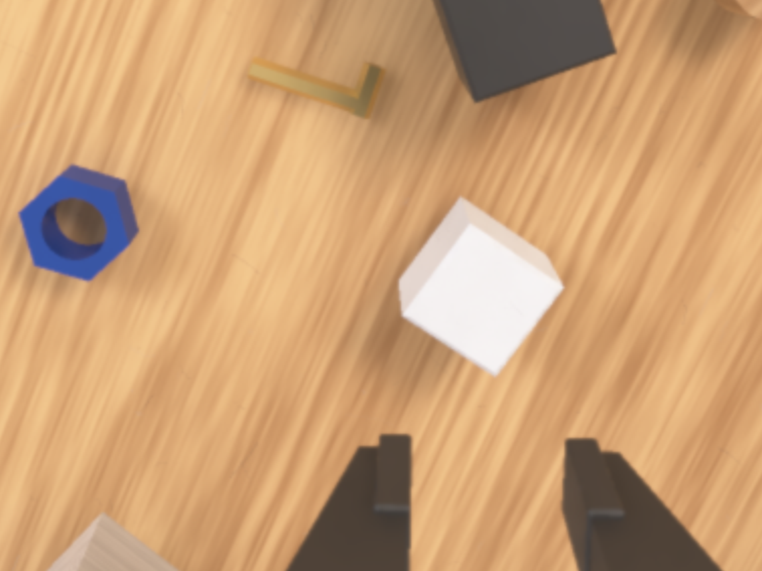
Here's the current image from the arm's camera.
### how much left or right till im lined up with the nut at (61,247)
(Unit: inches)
Left 4 in

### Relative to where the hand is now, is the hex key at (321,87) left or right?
Left

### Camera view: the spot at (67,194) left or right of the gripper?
Left

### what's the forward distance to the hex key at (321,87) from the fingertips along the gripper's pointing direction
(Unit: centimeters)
~13 cm

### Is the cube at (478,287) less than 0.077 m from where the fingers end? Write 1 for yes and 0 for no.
0

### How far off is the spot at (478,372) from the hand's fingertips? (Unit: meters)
~0.14 m

